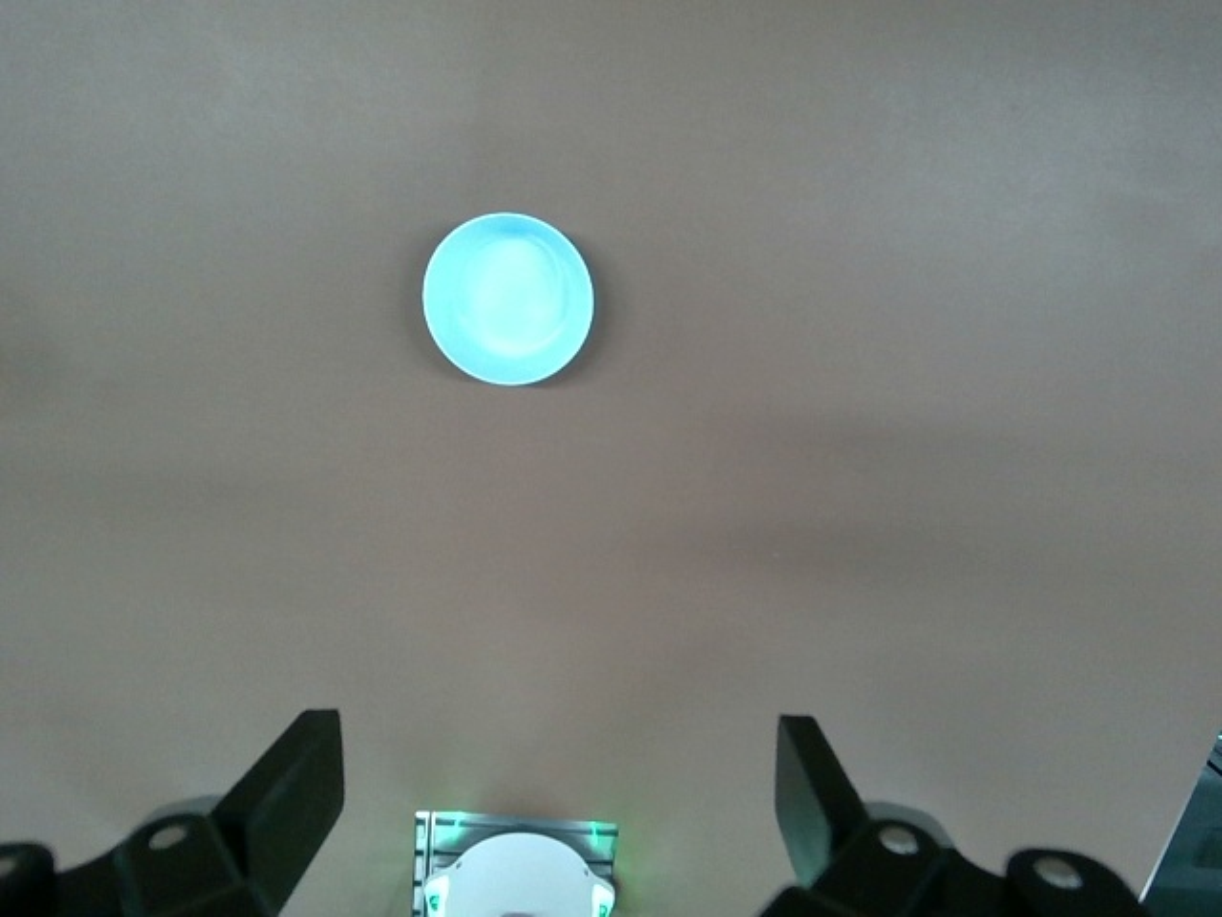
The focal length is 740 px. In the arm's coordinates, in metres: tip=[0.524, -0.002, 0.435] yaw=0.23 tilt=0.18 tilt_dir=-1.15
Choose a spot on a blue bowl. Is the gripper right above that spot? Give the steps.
Blue bowl: pixel (506, 281)
Going straight down, the gripper lands at: (576, 379)
Gap right in the image ≈ -0.050 m
Gap up in the image ≈ 0.075 m
Image right, in the arm's axes = (cos(yaw), sin(yaw)) = (cos(0.23), sin(0.23)) = (0.974, 0.228)
Image up, in the arm's axes = (-sin(yaw), cos(yaw)) = (-0.228, 0.974)
Move = gap right * image right + gap up * image up = -0.050 * (0.974, 0.228) + 0.075 * (-0.228, 0.974) = (-0.066, 0.062) m
Goal = tip + move = (0.524, -0.002) + (-0.066, 0.062) = (0.458, 0.060) m
Distance to move = sqrt((-0.066)^2 + 0.062^2) = 0.091 m
Lined up (within 0.02 m)? 0.091 >= 0.02, so no
